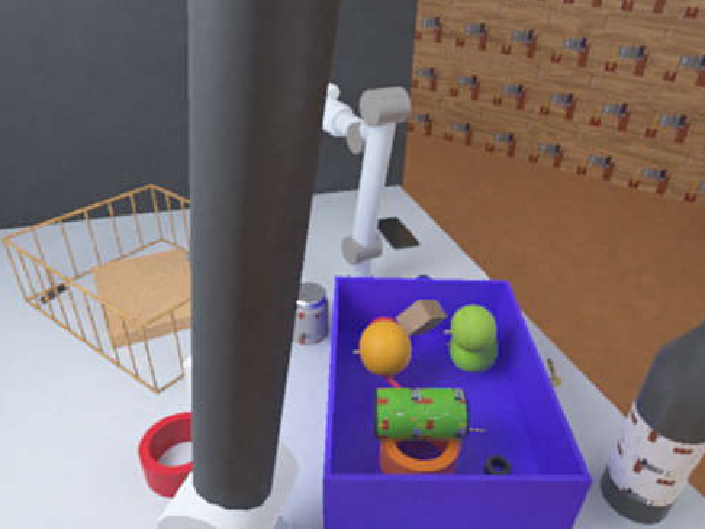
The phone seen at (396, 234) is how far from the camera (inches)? 50.4in.
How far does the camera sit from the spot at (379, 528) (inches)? 24.7in.
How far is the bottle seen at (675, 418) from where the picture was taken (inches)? 22.6in.
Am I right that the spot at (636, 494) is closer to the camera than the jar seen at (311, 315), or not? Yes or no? Yes.
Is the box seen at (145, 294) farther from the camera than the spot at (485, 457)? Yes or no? Yes.
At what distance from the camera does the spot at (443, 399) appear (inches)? 26.9in.
